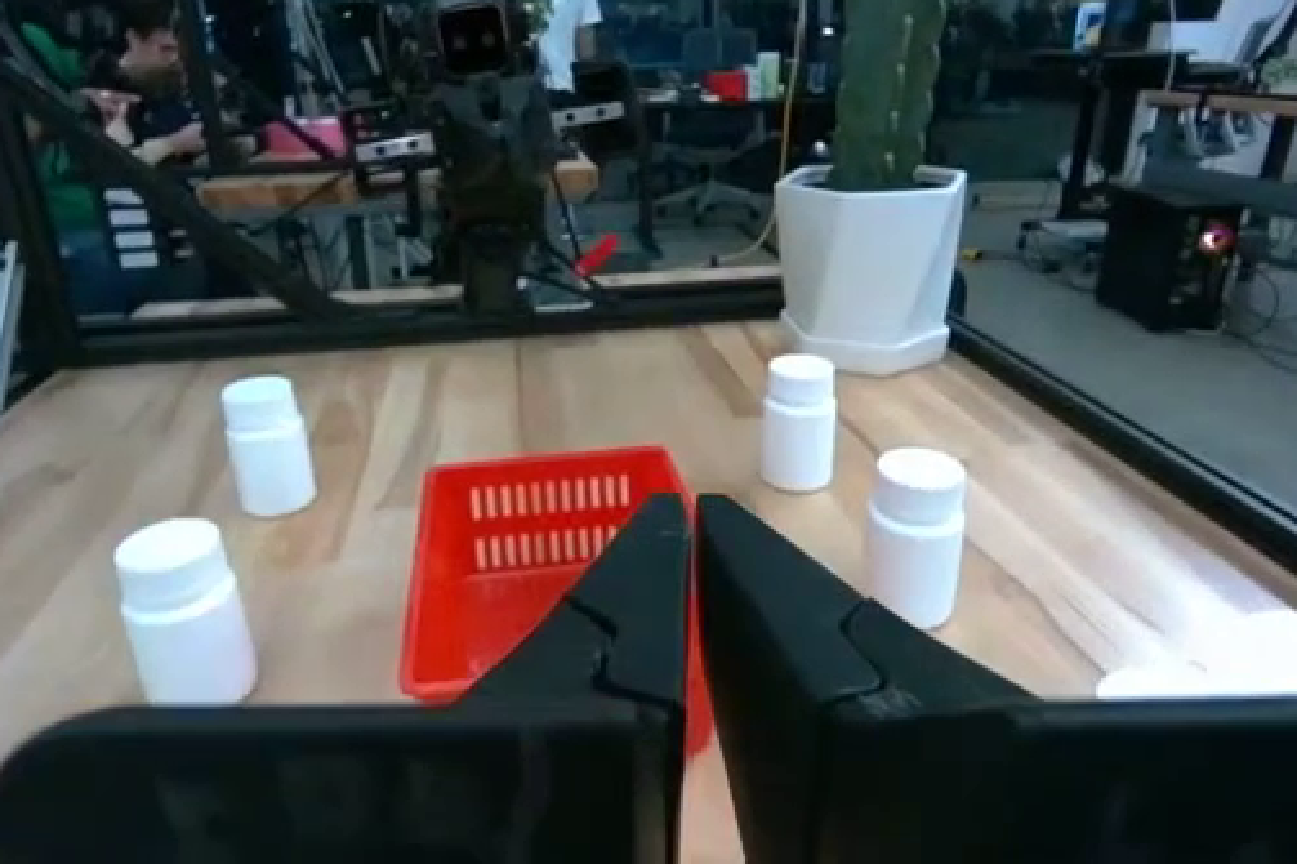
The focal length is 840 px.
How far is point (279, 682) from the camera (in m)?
0.342
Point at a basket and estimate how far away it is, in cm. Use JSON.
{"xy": [519, 514], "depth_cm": 39.9}
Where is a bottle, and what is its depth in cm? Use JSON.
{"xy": [181, 597], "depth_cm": 30.3}
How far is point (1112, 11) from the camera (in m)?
3.918
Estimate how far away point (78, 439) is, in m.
0.560
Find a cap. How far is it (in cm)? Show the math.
Location: (916, 491)
Endpoints: (875, 486), (965, 486)
Size in the image = 965 - 875 = 90 px
True size ≈ 3.5 cm
Distance from the camera = focal length × true size / size in the image = 840 × 3.5 / 90 = 32.7 cm
